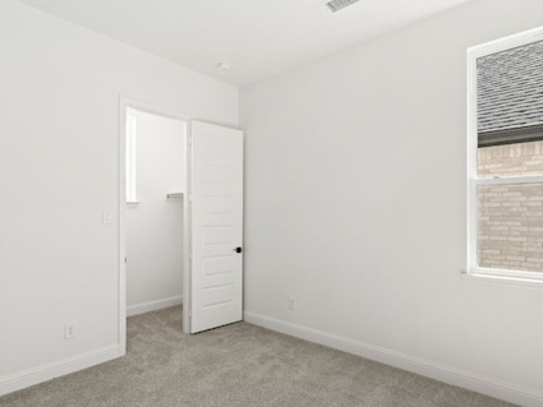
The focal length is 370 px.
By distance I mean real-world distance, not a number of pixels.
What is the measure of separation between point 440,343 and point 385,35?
104 inches

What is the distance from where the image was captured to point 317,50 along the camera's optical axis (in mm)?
3598

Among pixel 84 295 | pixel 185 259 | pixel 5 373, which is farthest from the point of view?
pixel 185 259

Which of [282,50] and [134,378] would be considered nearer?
[134,378]

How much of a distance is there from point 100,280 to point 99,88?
1.69m

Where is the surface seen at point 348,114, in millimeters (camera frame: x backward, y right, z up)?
(-3507, 729, 843)

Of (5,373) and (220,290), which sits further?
(220,290)

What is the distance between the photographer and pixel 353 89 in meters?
3.47

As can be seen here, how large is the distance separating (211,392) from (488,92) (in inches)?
120

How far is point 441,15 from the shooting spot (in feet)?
9.62

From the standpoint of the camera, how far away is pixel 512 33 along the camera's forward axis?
260 cm

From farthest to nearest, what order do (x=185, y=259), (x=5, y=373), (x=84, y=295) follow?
1. (x=185, y=259)
2. (x=84, y=295)
3. (x=5, y=373)

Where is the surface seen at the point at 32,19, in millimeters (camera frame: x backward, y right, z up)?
(-2927, -1836, 1410)

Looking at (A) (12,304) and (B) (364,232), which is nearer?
(A) (12,304)

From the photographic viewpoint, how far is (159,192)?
16.8 feet

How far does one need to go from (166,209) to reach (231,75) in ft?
6.82

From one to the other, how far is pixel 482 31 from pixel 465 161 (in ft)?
3.15

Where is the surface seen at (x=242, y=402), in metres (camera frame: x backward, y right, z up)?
(-2.51, -0.20, -1.39)

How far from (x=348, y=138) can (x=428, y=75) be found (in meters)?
0.86

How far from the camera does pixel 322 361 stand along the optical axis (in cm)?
322

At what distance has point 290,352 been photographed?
11.2 feet

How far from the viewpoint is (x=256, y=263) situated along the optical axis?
435 centimetres

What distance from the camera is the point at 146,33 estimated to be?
3320 millimetres
